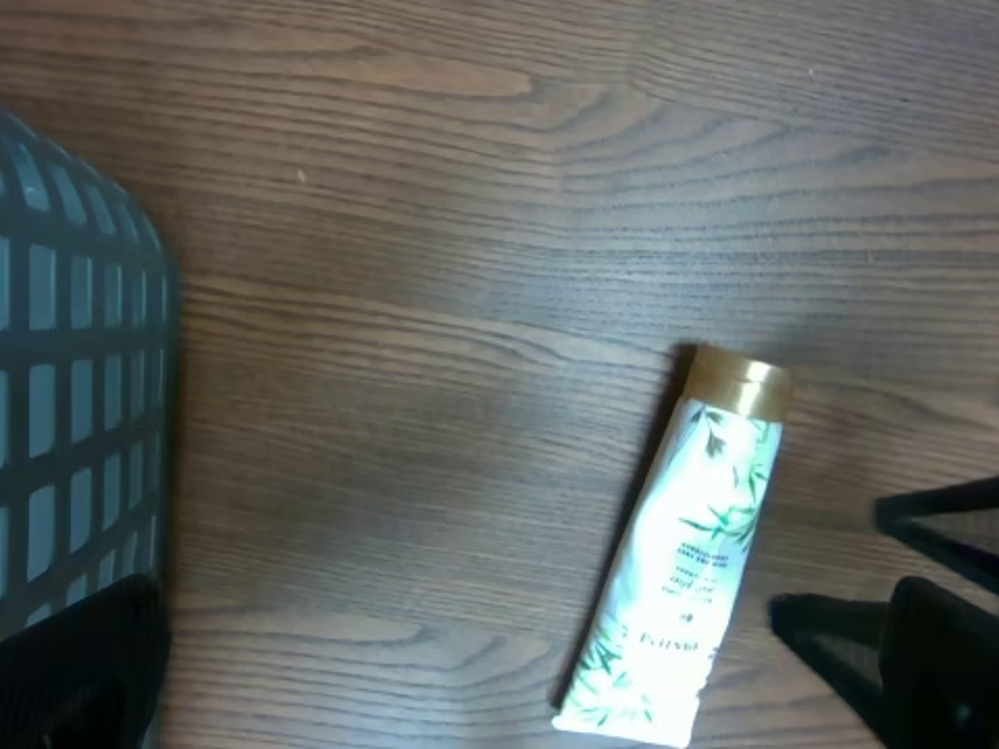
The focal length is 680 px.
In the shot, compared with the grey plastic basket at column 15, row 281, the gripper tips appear lower.
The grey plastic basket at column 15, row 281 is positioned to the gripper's left.
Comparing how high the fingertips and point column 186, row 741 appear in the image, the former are higher.
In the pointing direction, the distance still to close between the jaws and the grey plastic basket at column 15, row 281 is 100 millimeters.
